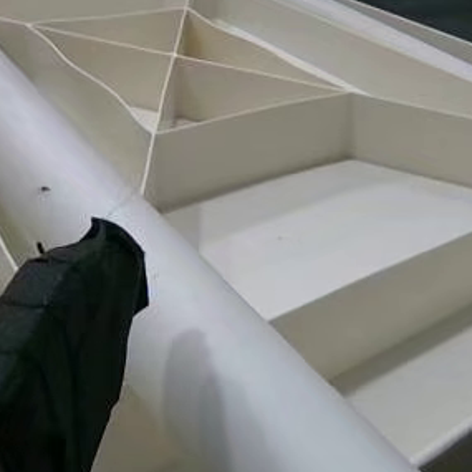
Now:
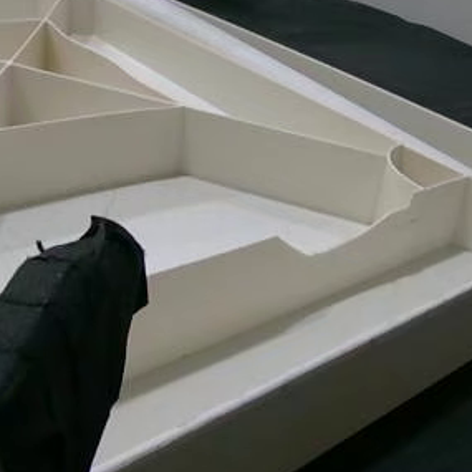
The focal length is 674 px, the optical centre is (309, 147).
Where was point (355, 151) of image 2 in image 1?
out of view
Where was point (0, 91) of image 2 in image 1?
[171, 84]
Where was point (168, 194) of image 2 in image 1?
[342, 179]
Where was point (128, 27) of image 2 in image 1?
[258, 9]
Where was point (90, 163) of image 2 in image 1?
[269, 151]
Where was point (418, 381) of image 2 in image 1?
out of view
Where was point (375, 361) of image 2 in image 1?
out of view
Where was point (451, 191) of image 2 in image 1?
out of view
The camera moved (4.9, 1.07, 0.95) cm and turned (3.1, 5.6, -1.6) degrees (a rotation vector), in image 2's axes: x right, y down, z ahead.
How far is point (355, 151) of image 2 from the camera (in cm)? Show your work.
In image 1: out of view, so can't triangulate
Depth by eye ≈ 30.5 cm
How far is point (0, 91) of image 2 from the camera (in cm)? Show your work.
In image 1: (171, 84)
Lens distortion: small
With the camera's turn undone = (171, 84) rotated by (-3.1, -5.6, 1.6) degrees = (103, 115)
Parallax in x = 103 - 0 = 103 px
Pixels from centre = 103 - 309 = -206 px
Depth = (focal length * move right - pixels from centre * move ahead) / parallax = (674 * 4.9 - (-206) * 0.95) / 103 = (3302.6 - (-195.7)) / 103 = 3498.3 / 103 = 34.0 cm
